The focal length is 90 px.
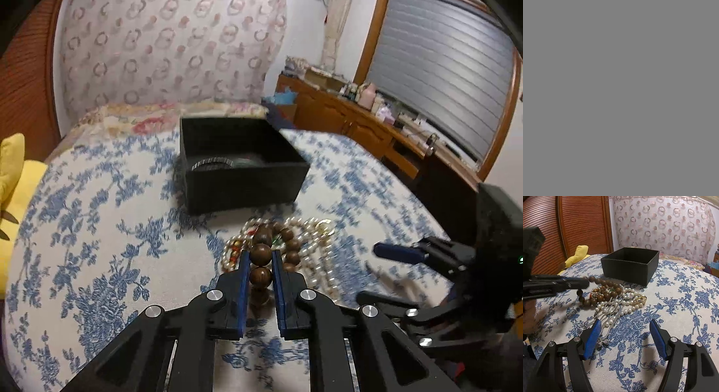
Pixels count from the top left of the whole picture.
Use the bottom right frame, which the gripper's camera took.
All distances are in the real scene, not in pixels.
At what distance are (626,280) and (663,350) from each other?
0.191 m

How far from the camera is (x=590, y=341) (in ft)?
0.249

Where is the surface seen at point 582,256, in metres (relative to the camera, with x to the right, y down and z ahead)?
(-0.310, -0.296, 0.653)

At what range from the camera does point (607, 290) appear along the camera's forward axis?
18.9cm

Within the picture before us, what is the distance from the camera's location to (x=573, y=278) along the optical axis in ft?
0.479

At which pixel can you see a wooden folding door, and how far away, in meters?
(573, 226), 0.678 meters

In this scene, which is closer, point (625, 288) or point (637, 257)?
point (625, 288)

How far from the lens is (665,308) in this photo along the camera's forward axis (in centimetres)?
15.8

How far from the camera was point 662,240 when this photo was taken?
1.615m

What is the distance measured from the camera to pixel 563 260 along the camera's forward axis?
0.779 m

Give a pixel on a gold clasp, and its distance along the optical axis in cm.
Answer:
(642,299), 17.2 cm

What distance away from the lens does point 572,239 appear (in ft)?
2.437

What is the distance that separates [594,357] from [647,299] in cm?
14.1

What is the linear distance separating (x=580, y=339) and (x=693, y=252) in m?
2.254

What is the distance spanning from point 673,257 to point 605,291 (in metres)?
1.327

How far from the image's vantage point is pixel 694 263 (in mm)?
961

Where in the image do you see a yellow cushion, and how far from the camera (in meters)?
(577, 256), 0.617 meters

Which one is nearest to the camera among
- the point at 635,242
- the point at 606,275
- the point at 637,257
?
the point at 606,275

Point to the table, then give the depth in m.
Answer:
[686,316], 0.135 m

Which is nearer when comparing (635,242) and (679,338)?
(679,338)

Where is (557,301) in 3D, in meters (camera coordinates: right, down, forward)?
(-0.170, 0.019, 0.208)

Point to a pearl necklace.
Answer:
[625,301]
